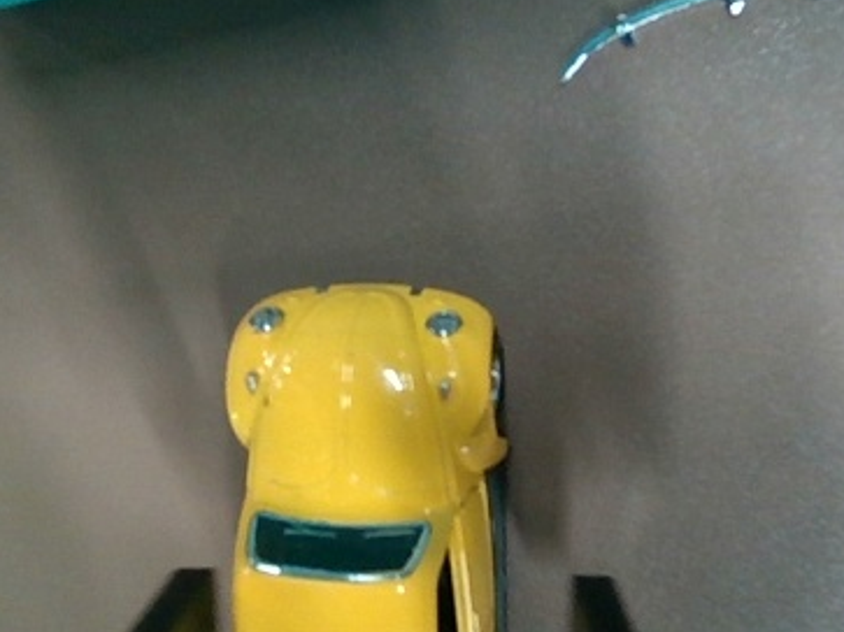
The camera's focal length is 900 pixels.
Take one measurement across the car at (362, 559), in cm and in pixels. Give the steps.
Real size: about 5.0 cm
Edge pixels: (236, 563), (506, 555)
Size in the image = sqrt((506 - 236)^2 + (563 - 555)^2) = 270 px
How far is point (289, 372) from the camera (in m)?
0.15
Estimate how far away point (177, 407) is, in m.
0.18
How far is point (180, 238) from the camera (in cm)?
17.2
